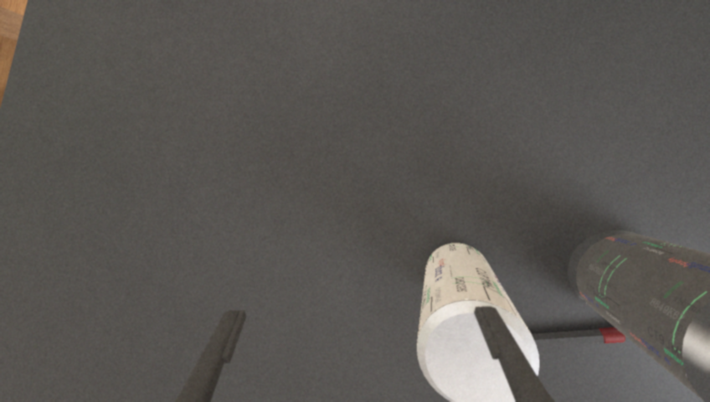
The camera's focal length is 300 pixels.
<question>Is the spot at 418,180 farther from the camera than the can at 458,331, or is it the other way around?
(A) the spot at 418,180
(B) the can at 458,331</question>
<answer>(A)</answer>
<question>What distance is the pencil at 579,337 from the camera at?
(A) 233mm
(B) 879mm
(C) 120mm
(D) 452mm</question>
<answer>(A)</answer>
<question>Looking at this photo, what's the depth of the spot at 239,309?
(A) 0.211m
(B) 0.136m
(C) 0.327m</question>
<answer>(C)</answer>
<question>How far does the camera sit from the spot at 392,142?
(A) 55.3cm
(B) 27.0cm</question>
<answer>(B)</answer>
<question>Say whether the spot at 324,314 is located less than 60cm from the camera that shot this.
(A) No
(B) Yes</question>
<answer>(B)</answer>
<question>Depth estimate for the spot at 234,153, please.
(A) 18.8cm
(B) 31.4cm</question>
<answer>(B)</answer>
